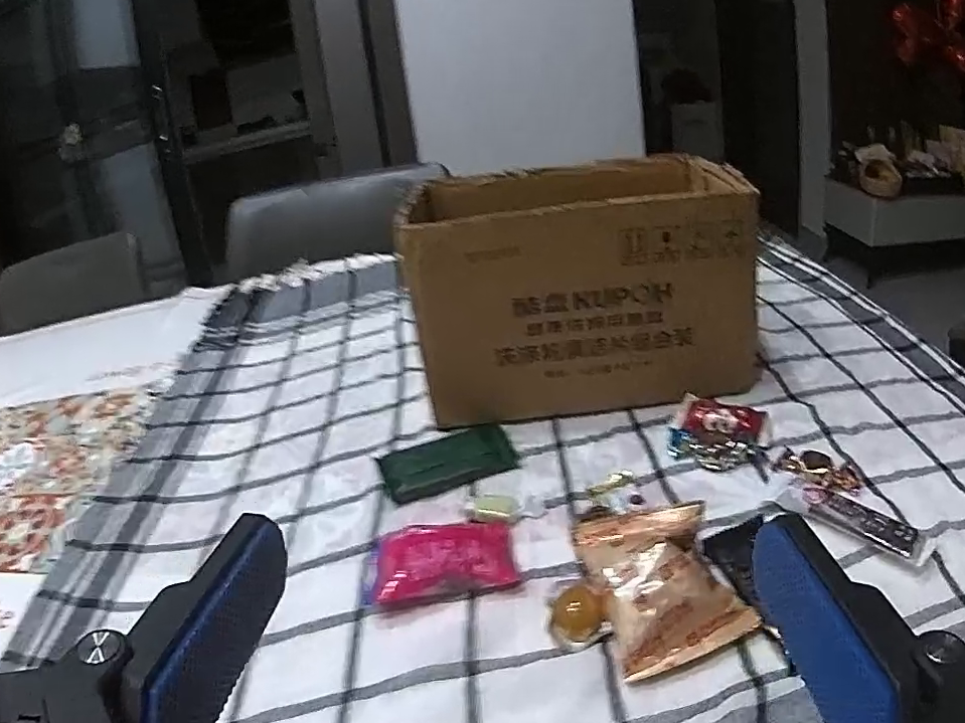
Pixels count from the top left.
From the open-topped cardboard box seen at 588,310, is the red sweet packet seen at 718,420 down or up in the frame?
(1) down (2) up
(1)

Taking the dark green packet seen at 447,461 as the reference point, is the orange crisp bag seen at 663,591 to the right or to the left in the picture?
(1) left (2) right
(2)

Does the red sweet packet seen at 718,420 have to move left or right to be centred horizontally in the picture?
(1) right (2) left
(2)

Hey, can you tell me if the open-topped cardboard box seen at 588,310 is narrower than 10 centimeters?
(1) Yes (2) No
(2)

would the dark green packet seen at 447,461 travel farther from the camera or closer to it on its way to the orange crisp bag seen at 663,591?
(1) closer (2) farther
(1)

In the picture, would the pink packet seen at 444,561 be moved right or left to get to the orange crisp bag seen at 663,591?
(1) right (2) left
(1)

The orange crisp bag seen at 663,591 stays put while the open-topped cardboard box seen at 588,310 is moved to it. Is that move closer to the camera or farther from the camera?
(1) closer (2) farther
(1)

